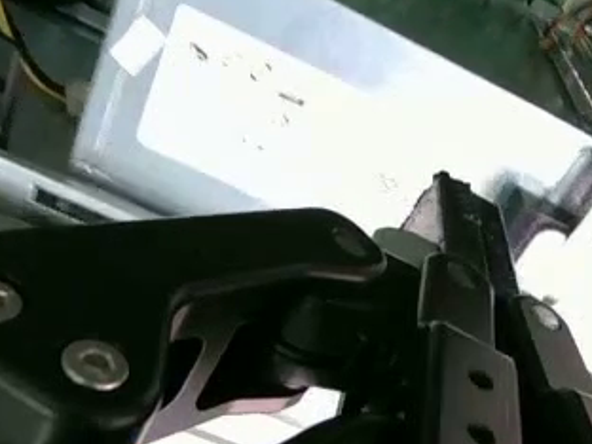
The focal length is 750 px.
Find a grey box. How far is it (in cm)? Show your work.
Position in the image: (295, 59)
Edge pixels: (114, 13), (585, 149)
Size in the image = √((585 − 114)² + (149 − 13)²) = 490 px
Physical size ≈ 13.3 cm
Depth = focal length × physical size / size in the image = 750 × 13.3 / 490 = 20.4 cm
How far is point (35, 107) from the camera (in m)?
0.257
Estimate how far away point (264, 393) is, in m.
0.108
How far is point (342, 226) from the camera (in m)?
0.117
